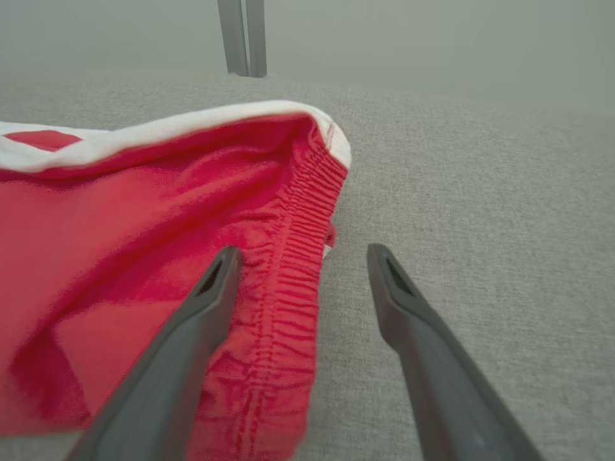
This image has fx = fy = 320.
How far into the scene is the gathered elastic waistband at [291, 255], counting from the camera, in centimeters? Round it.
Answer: 11 centimeters
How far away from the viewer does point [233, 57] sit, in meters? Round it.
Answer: 0.58 meters
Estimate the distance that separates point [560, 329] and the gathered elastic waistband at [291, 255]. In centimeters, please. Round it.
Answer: 12 centimeters
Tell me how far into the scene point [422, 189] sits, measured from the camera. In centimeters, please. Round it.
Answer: 20 centimeters
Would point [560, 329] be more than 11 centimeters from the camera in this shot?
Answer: Yes
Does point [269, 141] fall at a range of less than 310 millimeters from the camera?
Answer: Yes
